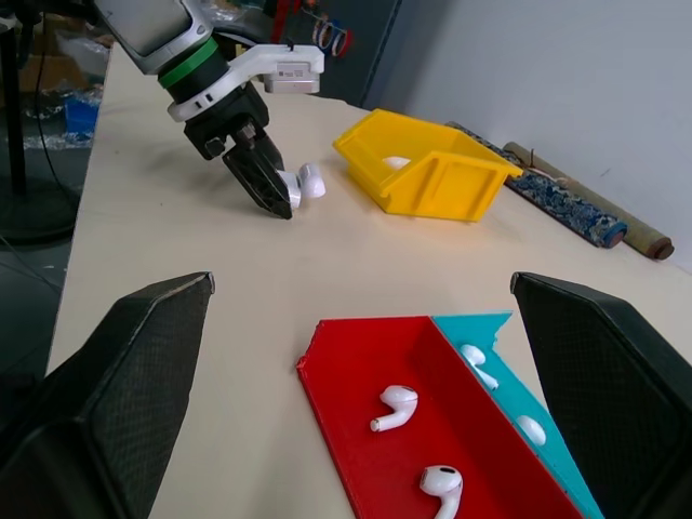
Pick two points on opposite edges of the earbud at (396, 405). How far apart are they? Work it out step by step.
True size ~ 2.4 cm
Edges: (388, 428), (403, 386)
Apparent size = sqrt((403 - 388)**2 + (428 - 386)**2) = 45 px
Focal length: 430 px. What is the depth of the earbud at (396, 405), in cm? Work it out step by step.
Distance = focal length * true size / apparent size = 430 * 2.4 / 45 = 22.9 cm
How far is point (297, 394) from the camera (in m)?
0.22
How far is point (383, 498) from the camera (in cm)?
18.7
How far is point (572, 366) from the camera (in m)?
0.08
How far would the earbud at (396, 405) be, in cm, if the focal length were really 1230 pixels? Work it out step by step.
Distance = focal length * true size / apparent size = 1230 * 2.4 / 45 = 65.6 cm
